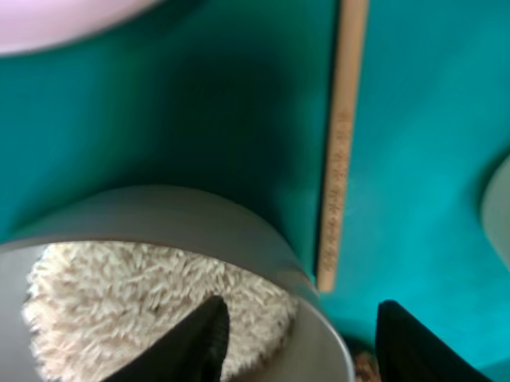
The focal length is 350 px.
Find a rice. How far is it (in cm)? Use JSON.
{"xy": [115, 290], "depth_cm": 12.1}
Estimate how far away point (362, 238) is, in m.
0.133
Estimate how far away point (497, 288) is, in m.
0.155
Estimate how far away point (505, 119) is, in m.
0.116
